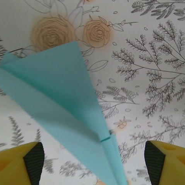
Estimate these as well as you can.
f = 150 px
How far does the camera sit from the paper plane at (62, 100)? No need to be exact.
14 cm
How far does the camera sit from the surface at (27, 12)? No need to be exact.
13 cm
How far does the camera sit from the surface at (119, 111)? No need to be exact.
16 cm
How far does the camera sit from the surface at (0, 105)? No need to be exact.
14 cm
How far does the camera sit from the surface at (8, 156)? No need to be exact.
7 cm
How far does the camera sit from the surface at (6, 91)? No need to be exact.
13 cm
